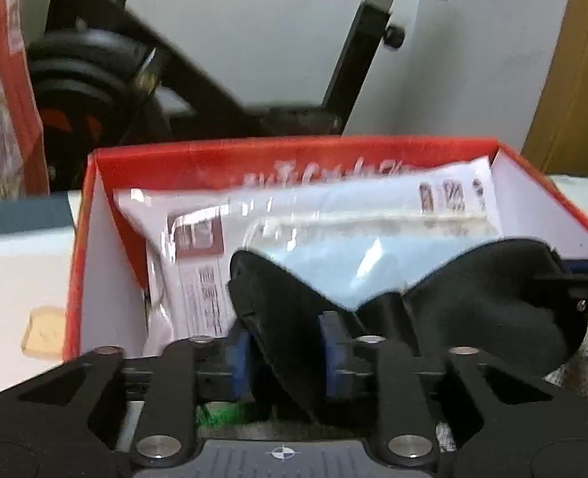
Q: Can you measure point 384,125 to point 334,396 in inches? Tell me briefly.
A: 49 in or so.
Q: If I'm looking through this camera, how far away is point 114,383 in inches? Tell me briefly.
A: About 3 in.
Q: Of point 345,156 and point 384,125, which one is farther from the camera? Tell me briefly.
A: The farther one is point 384,125.
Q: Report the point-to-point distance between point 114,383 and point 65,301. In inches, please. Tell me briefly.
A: Straight line: 10 in.
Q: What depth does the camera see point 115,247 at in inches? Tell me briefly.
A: Roughly 9 in.
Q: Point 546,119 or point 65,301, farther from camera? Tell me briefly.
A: That's point 546,119.
